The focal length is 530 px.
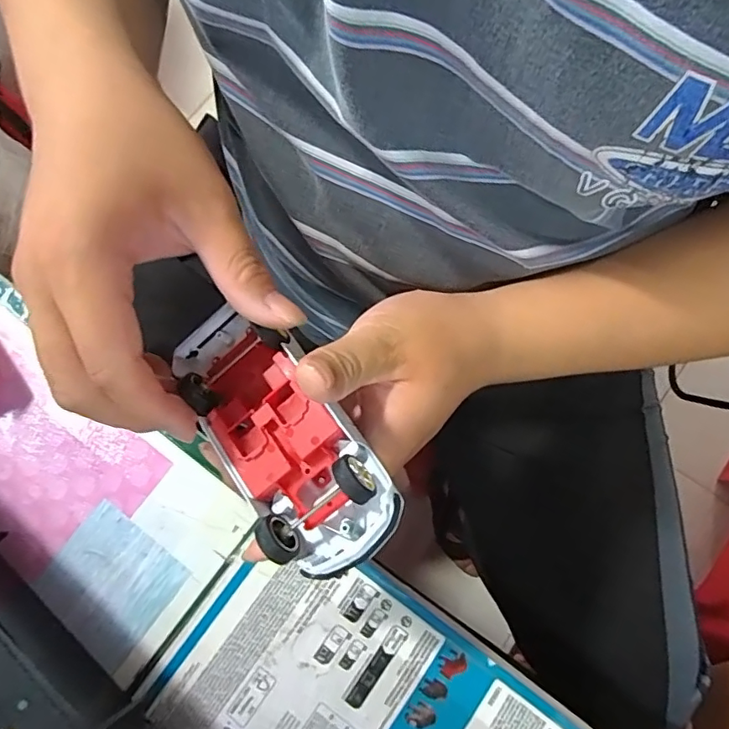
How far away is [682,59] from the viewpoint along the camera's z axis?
17.2 cm

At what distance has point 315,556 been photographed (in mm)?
223

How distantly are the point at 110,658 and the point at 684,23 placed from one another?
0.373 meters

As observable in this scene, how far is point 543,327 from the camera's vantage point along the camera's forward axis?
0.875 ft

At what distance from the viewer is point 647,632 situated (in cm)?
40.6

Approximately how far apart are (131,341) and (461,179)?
0.169 metres

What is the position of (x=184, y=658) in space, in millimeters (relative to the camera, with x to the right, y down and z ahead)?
(-99, 162, 284)

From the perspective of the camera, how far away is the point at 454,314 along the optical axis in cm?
25.6

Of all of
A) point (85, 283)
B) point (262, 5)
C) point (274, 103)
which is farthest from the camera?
point (274, 103)

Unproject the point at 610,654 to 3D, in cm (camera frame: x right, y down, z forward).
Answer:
(18.9, 22.4, 40.3)

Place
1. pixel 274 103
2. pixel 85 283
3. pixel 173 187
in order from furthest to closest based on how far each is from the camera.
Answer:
pixel 274 103, pixel 173 187, pixel 85 283

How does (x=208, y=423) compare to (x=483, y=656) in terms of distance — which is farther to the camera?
(x=483, y=656)

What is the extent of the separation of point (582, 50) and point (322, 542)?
0.205 metres

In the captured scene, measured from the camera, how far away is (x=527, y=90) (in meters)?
0.205

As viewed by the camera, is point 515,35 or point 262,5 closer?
point 515,35

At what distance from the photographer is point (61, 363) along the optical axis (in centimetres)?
19.8

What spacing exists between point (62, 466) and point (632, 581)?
1.387 ft

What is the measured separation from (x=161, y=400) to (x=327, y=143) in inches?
6.33

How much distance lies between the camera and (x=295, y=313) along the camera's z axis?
0.709ft

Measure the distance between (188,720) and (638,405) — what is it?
0.394 m

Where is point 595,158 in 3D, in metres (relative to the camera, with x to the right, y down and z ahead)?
(0.091, -0.081, 0.215)

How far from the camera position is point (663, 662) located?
40.2 cm

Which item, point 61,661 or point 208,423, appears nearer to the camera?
point 208,423
